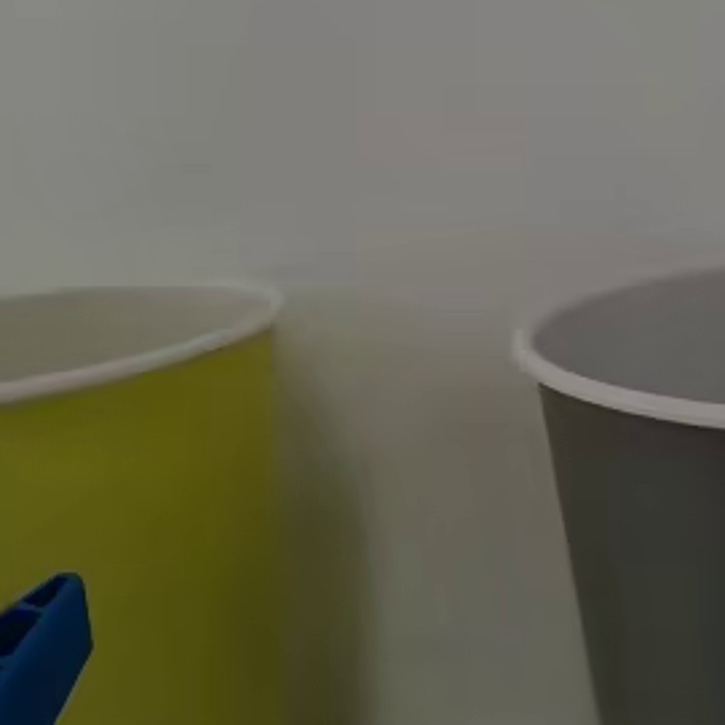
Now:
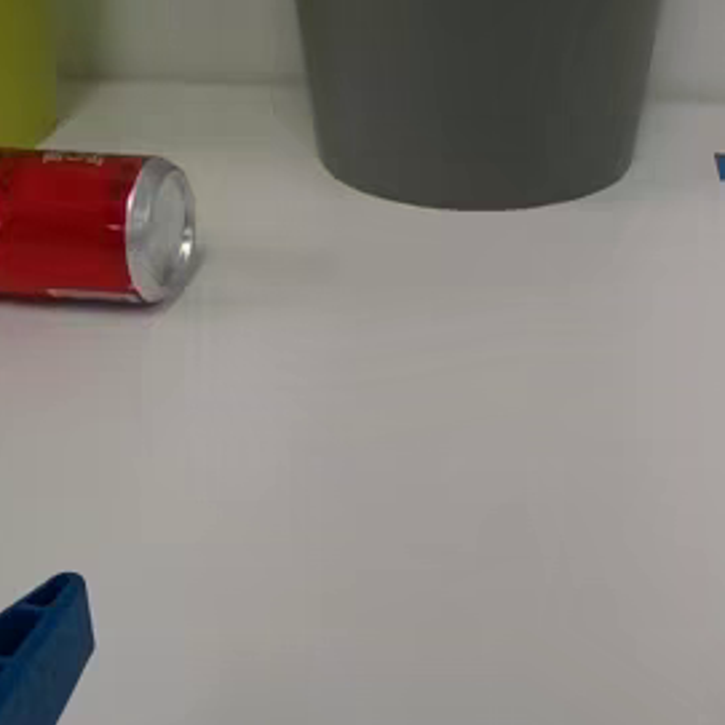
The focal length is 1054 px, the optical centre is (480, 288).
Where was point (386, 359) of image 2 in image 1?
out of view
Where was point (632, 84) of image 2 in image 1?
out of view
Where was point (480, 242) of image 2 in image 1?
out of view
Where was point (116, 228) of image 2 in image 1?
out of view
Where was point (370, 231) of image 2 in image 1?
out of view
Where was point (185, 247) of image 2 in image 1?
out of view
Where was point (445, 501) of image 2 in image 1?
out of view
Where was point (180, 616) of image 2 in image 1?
out of view
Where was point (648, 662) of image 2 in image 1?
out of view
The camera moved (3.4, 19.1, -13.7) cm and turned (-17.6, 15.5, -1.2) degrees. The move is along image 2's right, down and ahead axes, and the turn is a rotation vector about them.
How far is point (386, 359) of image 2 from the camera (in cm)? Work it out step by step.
In image 1: out of view, so can't triangulate
Depth by eye ≈ 35.5 cm
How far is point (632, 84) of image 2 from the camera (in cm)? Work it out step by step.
In image 1: out of view, so can't triangulate
Depth by eye ≈ 48.1 cm
